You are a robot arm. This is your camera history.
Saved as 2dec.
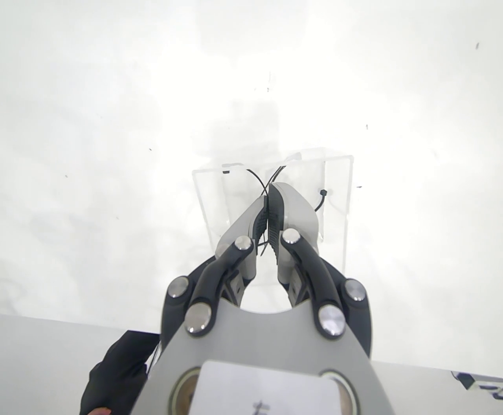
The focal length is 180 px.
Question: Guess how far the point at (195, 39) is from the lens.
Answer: approx. 4.4 inches

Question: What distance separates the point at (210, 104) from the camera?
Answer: approx. 4.9 inches

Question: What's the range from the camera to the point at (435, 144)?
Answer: approx. 5.2 inches

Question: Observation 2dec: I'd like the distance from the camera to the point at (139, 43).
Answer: approx. 4.5 inches

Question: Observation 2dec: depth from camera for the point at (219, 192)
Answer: approx. 5.9 inches

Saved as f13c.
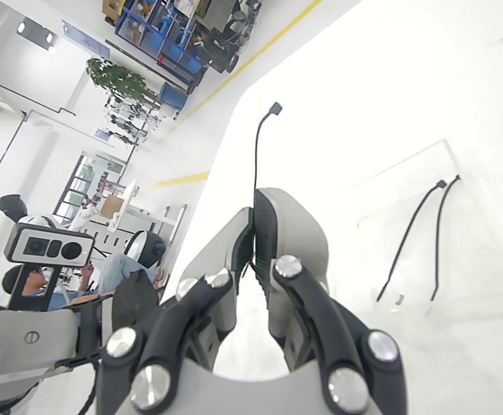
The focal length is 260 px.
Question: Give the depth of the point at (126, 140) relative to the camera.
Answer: approx. 218.3 inches

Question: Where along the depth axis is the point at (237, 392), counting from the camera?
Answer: approx. 2.3 inches

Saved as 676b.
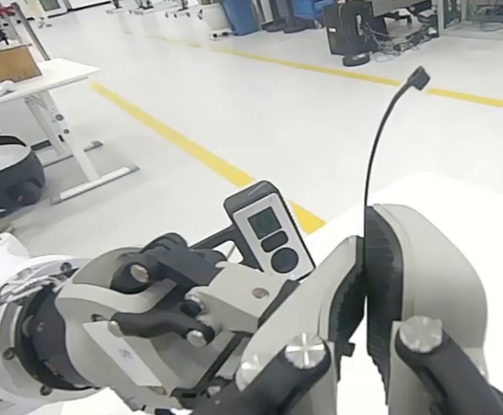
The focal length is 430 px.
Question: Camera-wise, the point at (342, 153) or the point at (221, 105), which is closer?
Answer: the point at (342, 153)

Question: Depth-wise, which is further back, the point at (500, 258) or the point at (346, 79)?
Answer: the point at (346, 79)

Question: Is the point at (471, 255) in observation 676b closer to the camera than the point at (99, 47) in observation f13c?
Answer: yes

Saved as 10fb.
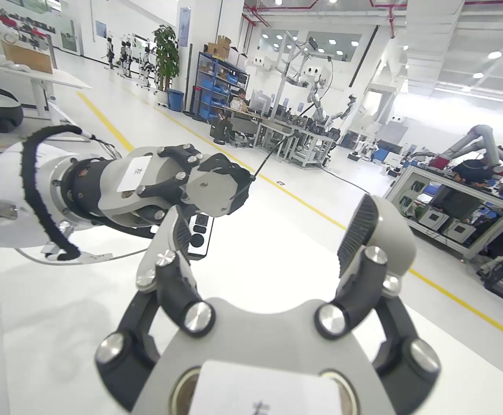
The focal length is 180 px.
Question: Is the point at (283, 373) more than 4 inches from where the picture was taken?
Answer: no

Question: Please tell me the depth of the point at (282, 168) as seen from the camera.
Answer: approx. 141.4 inches

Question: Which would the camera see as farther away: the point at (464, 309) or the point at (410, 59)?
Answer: the point at (410, 59)

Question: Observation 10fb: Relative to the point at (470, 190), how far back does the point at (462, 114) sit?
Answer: approx. 92.7 inches

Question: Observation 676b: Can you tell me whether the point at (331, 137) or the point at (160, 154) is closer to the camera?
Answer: the point at (331, 137)

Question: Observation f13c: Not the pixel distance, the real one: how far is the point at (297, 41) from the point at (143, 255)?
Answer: approx. 99.5 inches

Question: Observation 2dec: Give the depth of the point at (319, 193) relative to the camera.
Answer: approx. 5.8 inches

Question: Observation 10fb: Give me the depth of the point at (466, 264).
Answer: approx. 91.8 inches

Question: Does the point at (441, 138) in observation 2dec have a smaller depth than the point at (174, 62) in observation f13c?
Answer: yes

